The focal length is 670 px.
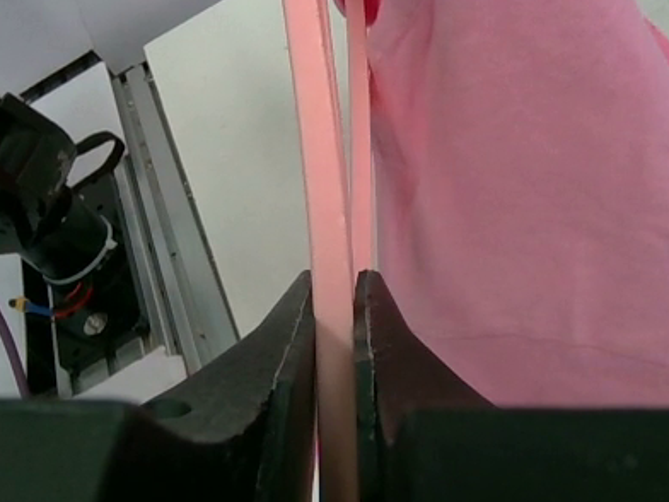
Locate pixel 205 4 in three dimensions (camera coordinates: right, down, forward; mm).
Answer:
(-151, -290, 778)

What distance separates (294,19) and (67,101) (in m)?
0.689

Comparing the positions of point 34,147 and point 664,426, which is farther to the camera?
point 34,147

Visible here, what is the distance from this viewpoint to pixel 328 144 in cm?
12.0

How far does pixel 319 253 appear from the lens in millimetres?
115

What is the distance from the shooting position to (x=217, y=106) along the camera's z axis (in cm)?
63.0

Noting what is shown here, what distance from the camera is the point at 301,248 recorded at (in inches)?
19.01

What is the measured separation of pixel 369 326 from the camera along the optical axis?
0.363ft

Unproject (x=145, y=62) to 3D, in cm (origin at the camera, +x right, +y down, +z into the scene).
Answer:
(-21.8, -21.9, 77.3)

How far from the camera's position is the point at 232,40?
69.1 cm

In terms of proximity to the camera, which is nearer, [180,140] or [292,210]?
[292,210]

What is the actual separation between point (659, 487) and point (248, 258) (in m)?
0.472

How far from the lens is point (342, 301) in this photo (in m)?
0.112

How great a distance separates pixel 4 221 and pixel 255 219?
17.2cm

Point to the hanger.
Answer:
(319, 135)

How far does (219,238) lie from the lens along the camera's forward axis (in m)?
0.521

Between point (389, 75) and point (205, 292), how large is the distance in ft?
0.992

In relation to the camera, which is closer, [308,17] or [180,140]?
[308,17]
